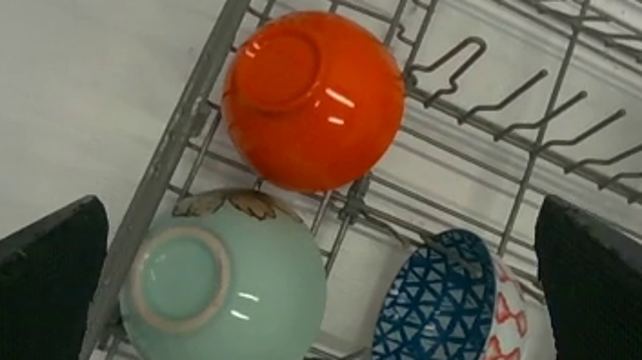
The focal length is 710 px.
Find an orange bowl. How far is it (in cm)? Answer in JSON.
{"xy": [313, 100], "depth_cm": 37.8}
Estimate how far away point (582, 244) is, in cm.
12.0
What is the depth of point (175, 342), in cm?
34.1
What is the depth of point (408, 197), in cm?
50.3
